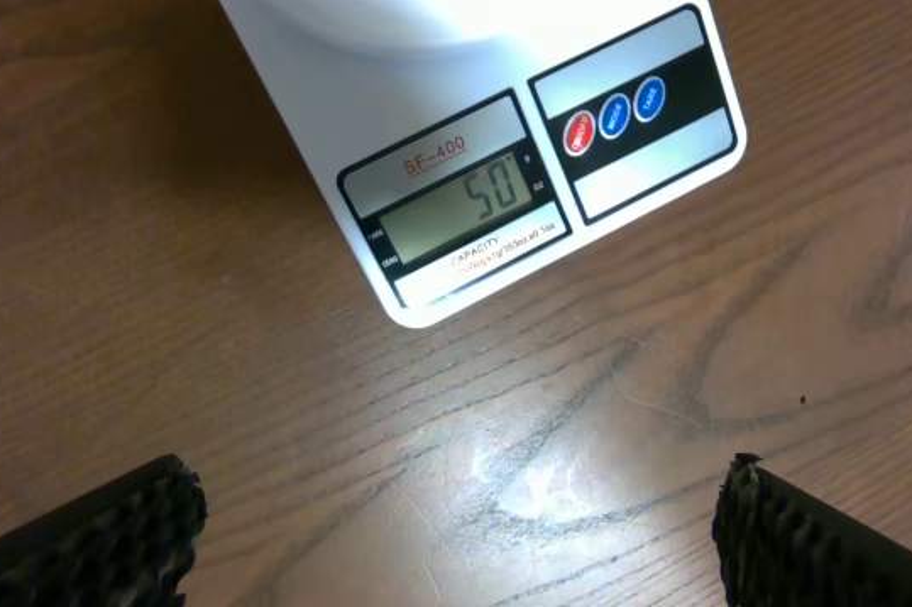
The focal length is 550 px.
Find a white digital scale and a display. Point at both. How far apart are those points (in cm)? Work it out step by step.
White digital scale: pixel (505, 122), depth ≈ 18.7 cm
Display: pixel (486, 195), depth ≈ 19.1 cm
Offset in the image plane ≈ 2.5 cm
Depth offset = 19.1 - 18.7 = 0.4 cm
Total distance = sqrt(offset in the image plane^2 + depth offset^2) = sqrt(2.5^2 + 0.4^2) = 2.5 cm
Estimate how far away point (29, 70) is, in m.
0.184
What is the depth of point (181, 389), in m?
0.203
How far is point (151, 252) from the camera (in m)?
0.196
